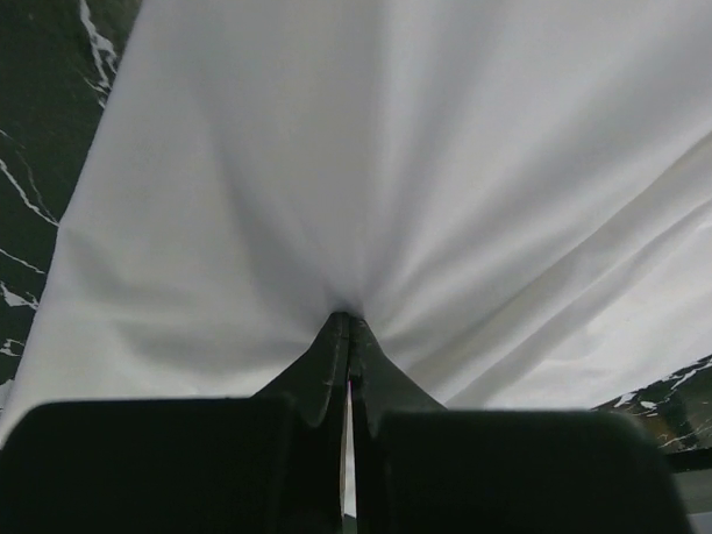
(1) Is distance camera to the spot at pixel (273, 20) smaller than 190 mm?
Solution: Yes.
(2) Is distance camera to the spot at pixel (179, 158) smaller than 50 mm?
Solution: No.
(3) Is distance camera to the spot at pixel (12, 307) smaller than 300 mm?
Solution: Yes.
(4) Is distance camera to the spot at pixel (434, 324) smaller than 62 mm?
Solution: No.
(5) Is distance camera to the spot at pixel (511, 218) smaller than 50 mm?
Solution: No.
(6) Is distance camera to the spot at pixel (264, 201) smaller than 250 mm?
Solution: Yes.
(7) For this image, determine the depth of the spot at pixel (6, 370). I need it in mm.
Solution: 150
